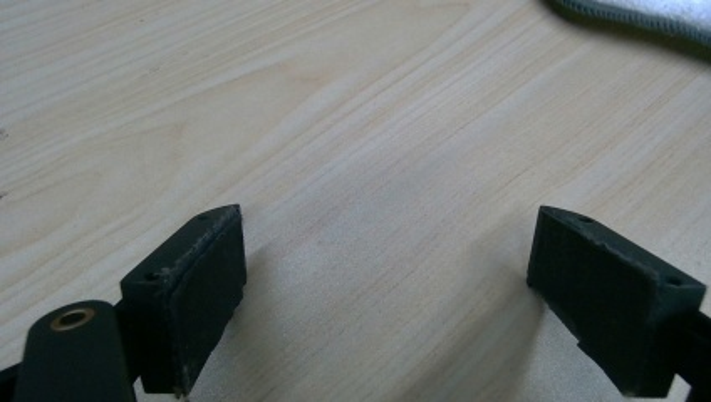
For this image, determine the depth of pixel [32, 92]. Reply in plain English. Roughly 14.0 cm from the viewpoint.
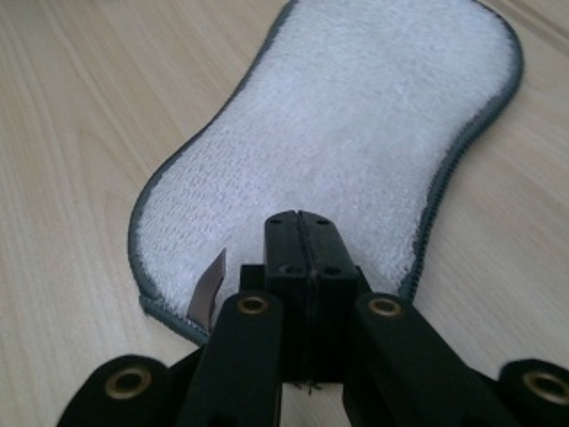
For this image, determine the depth of pixel [280, 25]. Reply in plain English. Roughly 18.3 cm from the viewpoint.
